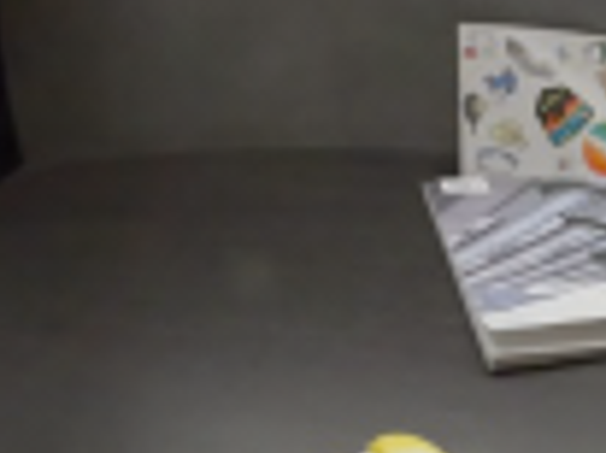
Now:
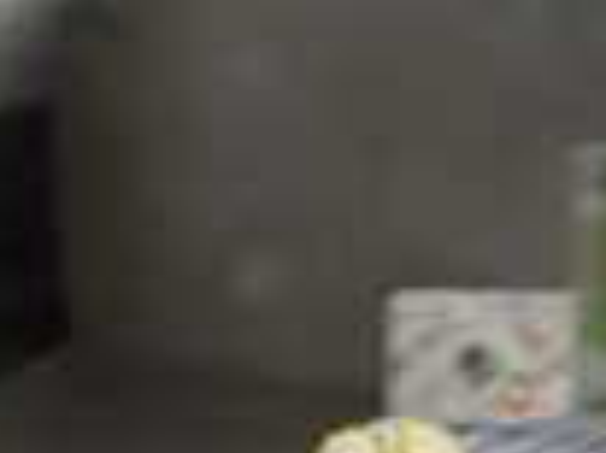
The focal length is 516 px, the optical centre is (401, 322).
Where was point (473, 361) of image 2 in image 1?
[557, 108]
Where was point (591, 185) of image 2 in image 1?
out of view
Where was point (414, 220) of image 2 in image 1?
out of view
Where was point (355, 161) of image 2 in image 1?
out of view
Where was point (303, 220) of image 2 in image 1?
out of view
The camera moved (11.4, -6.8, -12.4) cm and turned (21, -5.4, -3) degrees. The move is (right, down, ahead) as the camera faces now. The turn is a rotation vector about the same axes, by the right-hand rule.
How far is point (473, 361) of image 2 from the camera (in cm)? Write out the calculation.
Same point in image 1: (557, 108)
Lens distortion: too large to triangulate
Estimated depth ~ 59.9 cm
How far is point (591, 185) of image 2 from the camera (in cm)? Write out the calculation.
Same point in image 1: out of view, so can't triangulate
Estimated depth ~ 48.0 cm
